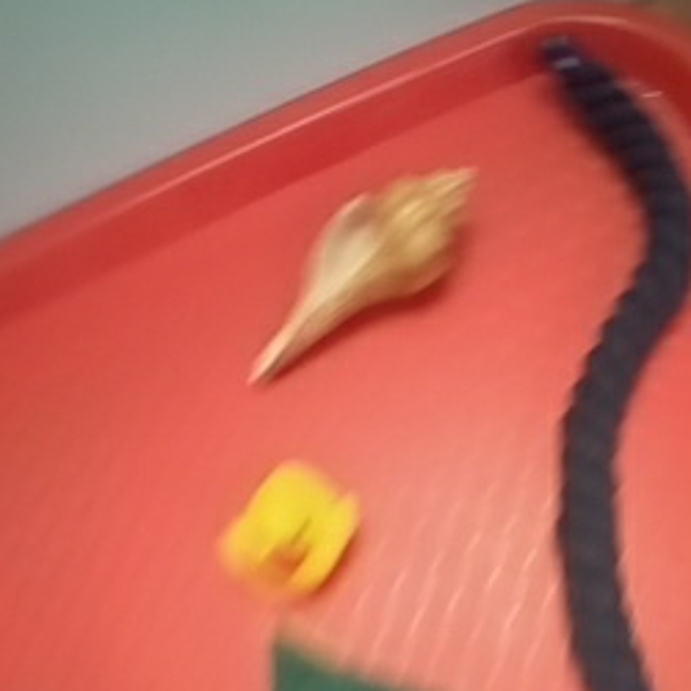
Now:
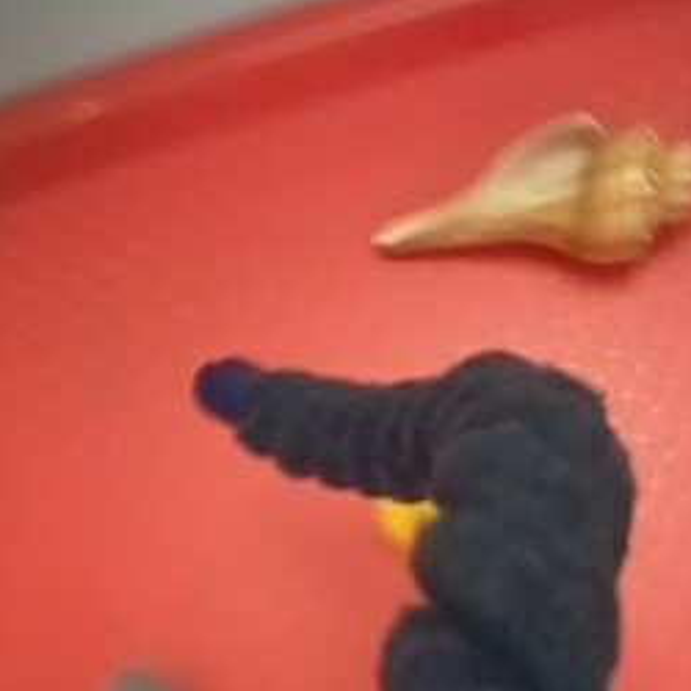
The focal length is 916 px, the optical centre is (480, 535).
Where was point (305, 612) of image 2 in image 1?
[186, 648]
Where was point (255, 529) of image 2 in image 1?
[133, 586]
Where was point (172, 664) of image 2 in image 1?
out of view
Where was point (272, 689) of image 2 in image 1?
out of view
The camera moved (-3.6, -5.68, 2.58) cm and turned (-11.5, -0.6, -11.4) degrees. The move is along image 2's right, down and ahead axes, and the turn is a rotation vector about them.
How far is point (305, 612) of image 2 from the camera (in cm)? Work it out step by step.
Same point in image 1: (186, 648)
Lens distortion: small
Without the rotation = (186, 648) rotated by (11.5, 0.6, 11.4) degrees = (198, 405)
Disparity in y = 405 − 612 = -207 px
Pixels from centre = 405 − 535 = -130 px
Depth = (focal length × move down − pixels from centre × move ahead) / disparity = (916 × (-5.68) − (-130) × 2.58) / (-207) = (-5202.88 − (-335.4)) / (-207) = -4867.48 / (-207) = 23.5 cm
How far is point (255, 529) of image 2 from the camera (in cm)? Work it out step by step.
Same point in image 1: (133, 586)
Lens distortion: small
Without the rotation = (133, 586) rotated by (11.5, 0.6, 11.4) degrees = (153, 332)
Disparity in y = 332 − 529 = -197 px
Pixels from centre = 332 − 535 = -203 px
Depth = (focal length × move down − pixels from centre × move ahead) / disparity = (916 × (-5.68) − (-203) × 2.58) / (-197) = (-5202.88 − (-523.74)) / (-197) = -4679.14 / (-197) = 23.8 cm
